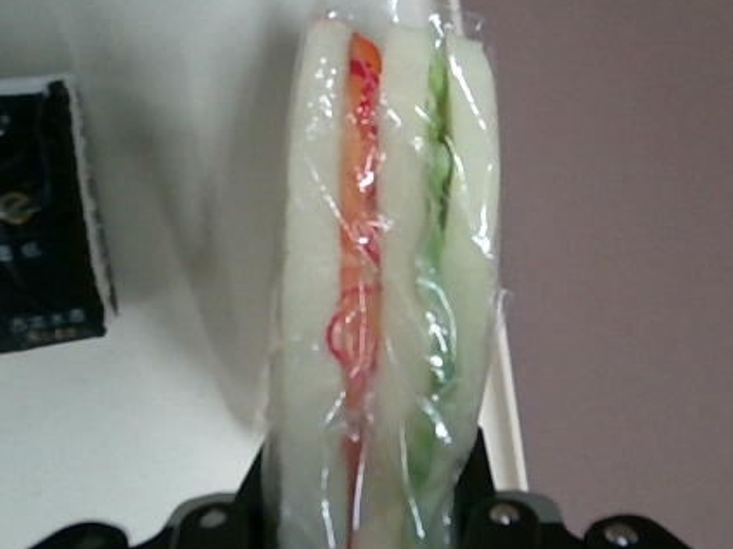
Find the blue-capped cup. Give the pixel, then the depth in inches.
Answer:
I'd need a view that shows the blue-capped cup, and this one doesn't.
Give the depth of the point at (x=429, y=47) relative to the camera.
Answer:
5.6 in
Need depth of the point at (x=550, y=194) from the camera.
Answer:
9.7 in
Where in the image do you see a sandwich, and how far from the camera (in inches)?
Answer:
(x=389, y=313), 5.1 in
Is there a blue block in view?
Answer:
nope
